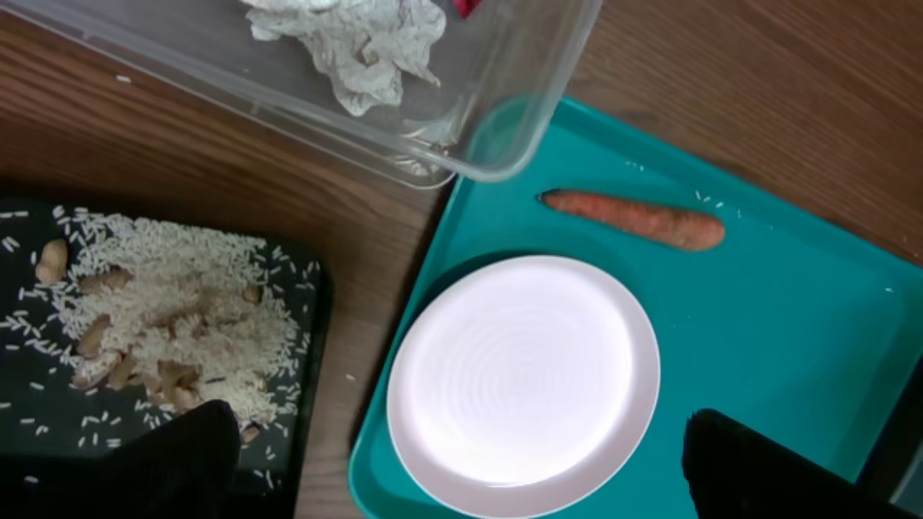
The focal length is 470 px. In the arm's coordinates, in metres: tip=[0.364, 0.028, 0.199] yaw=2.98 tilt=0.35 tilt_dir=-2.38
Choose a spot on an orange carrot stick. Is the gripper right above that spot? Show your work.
Orange carrot stick: at (687, 229)
Where the gripper would land: (390, 258)
Offset right in the image: about 0.186 m
Offset up in the image: about 0.018 m
Image right, in the arm's axes = (cos(yaw), sin(yaw)) = (cos(2.98), sin(2.98)) = (-0.987, 0.161)
Image up, in the arm's axes = (-sin(yaw), cos(yaw)) = (-0.161, -0.987)
Move = offset right * image right + offset up * image up = 0.186 * (-0.987, 0.161) + 0.018 * (-0.161, -0.987) = (-0.186, 0.012) m
Target = tip + move = (0.364, 0.028) + (-0.186, 0.012) = (0.178, 0.040) m
Length of the move = sqrt((-0.186)^2 + 0.012^2) = 0.186 m
Lined up (within 0.02 m)? 0.186 >= 0.02, so no
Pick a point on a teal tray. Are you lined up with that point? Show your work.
Teal tray: at (786, 310)
Where the gripper would land: (390, 258)
Offset right in the image: about 0.302 m
Offset up in the image: about -0.049 m
Image right, in the arm's axes = (cos(yaw), sin(yaw)) = (cos(2.98), sin(2.98)) = (-0.987, 0.161)
Image up, in the arm's axes = (-sin(yaw), cos(yaw)) = (-0.161, -0.987)
Move = offset right * image right + offset up * image up = 0.302 * (-0.987, 0.161) + (-0.049) * (-0.161, -0.987) = (-0.290, 0.097) m
Target = tip + move = (0.364, 0.028) + (-0.290, 0.097) = (0.074, 0.125) m
Length of the move = sqrt((-0.290)^2 + 0.097^2) = 0.306 m
Lined up (within 0.02 m)? 0.306 >= 0.02, so no
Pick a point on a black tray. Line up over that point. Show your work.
Black tray: at (43, 456)
Where the gripper would land: (390, 258)
Offset right in the image: about -0.202 m
Offset up in the image: about -0.113 m
Image right, in the arm's axes = (cos(yaw), sin(yaw)) = (cos(2.98), sin(2.98)) = (-0.987, 0.161)
Image up, in the arm's axes = (-sin(yaw), cos(yaw)) = (-0.161, -0.987)
Move = offset right * image right + offset up * image up = -0.202 * (-0.987, 0.161) + (-0.113) * (-0.161, -0.987) = (0.218, 0.079) m
Target = tip + move = (0.364, 0.028) + (0.218, 0.079) = (0.582, 0.107) m
Length of the move = sqrt(0.218^2 + 0.079^2) = 0.232 m
Lined up already (within 0.02 m)? 0.232 >= 0.02, so no
